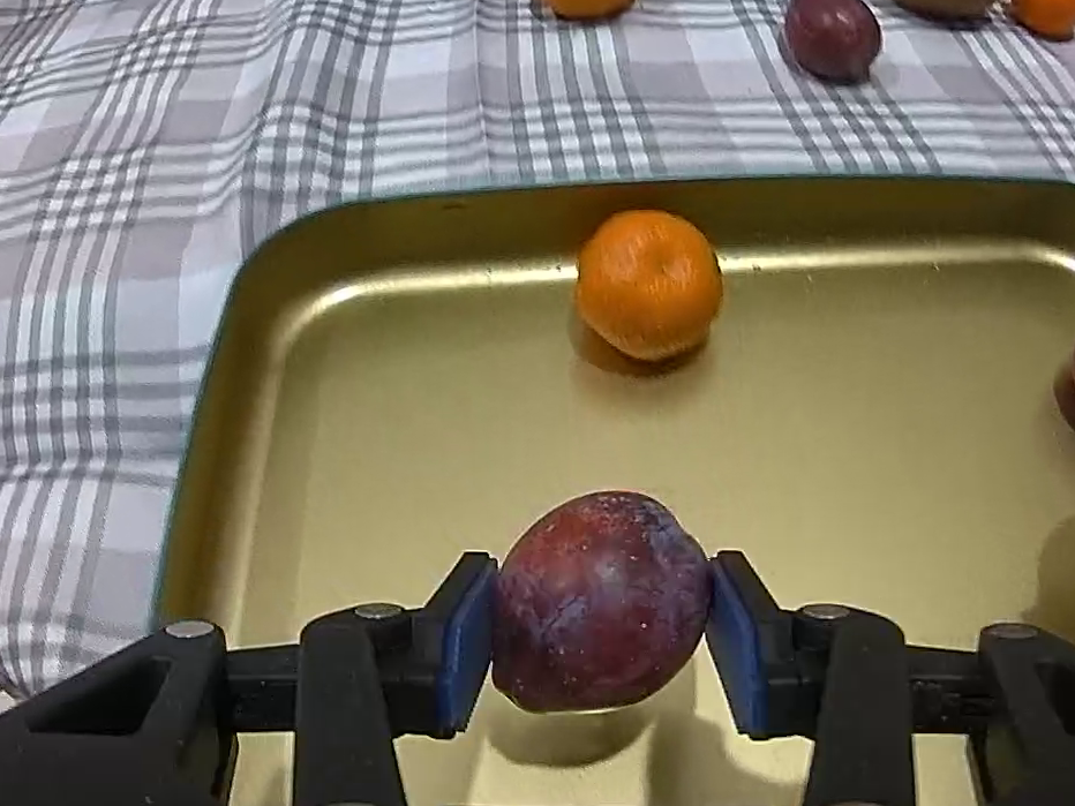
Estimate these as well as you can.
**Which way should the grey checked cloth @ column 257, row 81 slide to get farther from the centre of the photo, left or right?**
Left.

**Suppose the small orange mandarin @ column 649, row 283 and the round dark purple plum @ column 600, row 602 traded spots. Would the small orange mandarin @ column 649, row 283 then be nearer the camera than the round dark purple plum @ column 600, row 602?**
Yes.

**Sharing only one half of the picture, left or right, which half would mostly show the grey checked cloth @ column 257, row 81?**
Left.

